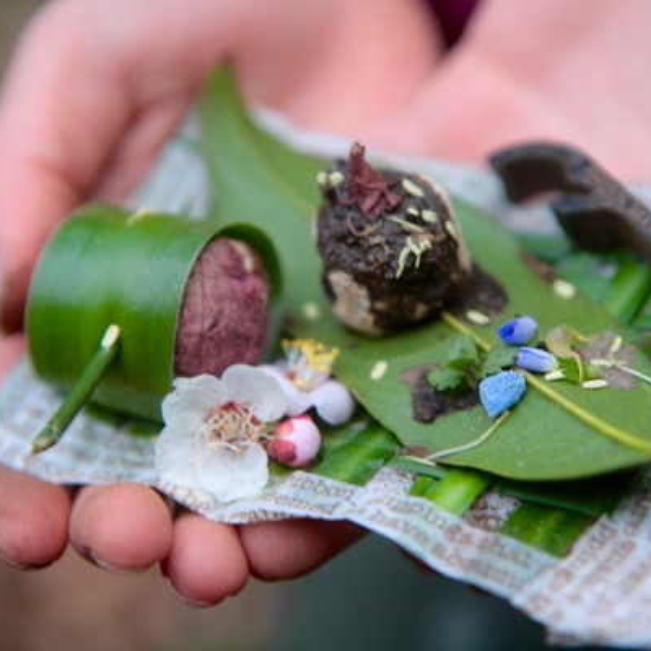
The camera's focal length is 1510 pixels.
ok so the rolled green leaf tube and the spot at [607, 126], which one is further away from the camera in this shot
The spot at [607, 126].
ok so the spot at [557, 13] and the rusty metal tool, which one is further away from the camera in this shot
The spot at [557, 13].
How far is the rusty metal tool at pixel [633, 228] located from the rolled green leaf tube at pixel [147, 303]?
8.9 centimetres.
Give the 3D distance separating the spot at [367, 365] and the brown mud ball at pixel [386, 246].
2.3 centimetres.
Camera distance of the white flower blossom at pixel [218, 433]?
25.6 centimetres.
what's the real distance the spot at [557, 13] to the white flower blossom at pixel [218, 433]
15.2 centimetres.
